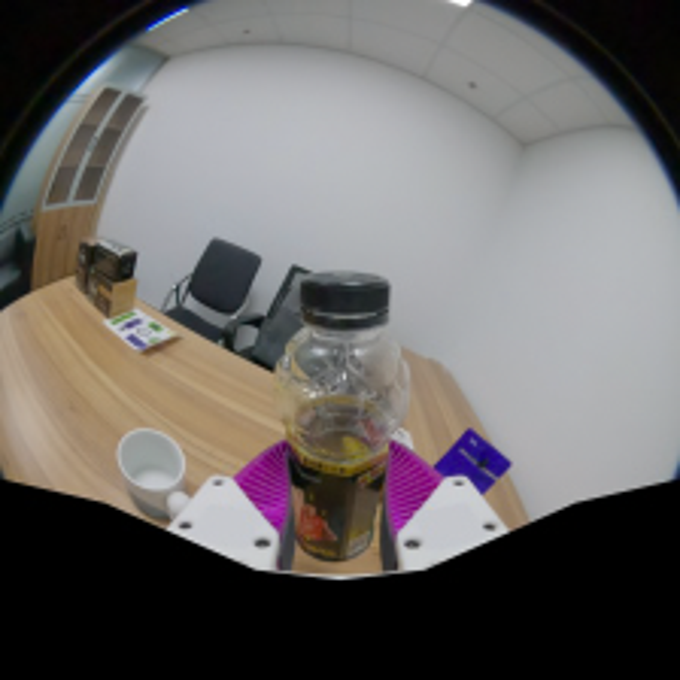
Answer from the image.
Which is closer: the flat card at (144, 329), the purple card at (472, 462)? The purple card
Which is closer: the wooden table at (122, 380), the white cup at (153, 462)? The white cup
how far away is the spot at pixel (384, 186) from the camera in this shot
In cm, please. 145 cm
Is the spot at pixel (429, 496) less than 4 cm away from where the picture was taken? No
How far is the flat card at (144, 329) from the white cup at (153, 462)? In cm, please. 40 cm
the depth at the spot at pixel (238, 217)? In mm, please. 1499 mm
